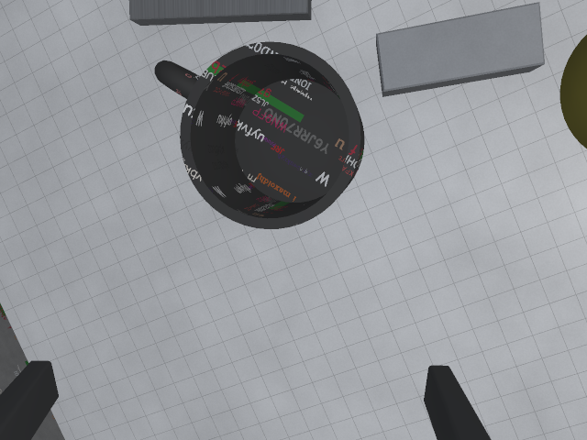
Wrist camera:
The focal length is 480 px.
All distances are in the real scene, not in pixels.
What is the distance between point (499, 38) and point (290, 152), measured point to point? approx. 11.4cm
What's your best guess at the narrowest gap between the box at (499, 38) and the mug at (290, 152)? approx. 1.4cm
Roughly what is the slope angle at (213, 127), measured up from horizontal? approx. 90°
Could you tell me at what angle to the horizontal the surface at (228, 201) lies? approx. 89°
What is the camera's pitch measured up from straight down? approx. 12°
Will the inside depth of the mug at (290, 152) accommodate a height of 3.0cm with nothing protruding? yes
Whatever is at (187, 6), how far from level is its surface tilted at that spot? approx. 0°
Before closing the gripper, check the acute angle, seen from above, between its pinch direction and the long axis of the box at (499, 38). approx. 9°
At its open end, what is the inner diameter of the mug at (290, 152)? approx. 6.7cm
